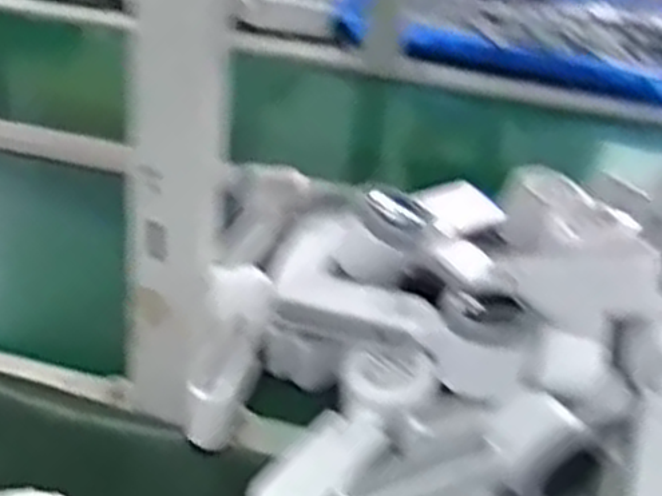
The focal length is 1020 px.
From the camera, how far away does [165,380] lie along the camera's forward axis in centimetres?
64.1

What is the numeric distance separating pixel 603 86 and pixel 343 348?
0.66m

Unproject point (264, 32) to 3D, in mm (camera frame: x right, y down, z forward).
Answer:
(-82, -257, 1238)

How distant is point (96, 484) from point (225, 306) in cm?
16.3

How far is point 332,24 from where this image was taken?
1.26 meters

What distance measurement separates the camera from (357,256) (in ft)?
2.36

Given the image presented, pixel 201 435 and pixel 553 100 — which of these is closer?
pixel 201 435

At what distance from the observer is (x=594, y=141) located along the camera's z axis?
127.9 cm

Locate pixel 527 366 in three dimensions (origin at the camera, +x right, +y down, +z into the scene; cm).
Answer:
(12.0, 7.4, 64.4)

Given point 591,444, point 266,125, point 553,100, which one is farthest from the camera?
point 266,125

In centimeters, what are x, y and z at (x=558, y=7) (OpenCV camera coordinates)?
(28.3, -30.2, 135.5)

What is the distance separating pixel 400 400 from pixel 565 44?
0.72 m

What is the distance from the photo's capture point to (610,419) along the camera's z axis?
2.090ft

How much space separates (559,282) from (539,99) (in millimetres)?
591

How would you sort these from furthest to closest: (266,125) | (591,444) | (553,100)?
(266,125), (553,100), (591,444)

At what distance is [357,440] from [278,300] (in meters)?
0.12

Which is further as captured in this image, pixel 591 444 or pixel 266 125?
pixel 266 125

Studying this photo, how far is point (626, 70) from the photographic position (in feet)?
3.90

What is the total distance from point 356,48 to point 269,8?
0.11 meters

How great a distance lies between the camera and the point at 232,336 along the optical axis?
0.68 metres

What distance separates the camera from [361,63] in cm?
122.9

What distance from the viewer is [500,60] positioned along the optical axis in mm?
1217

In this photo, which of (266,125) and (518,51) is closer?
(518,51)
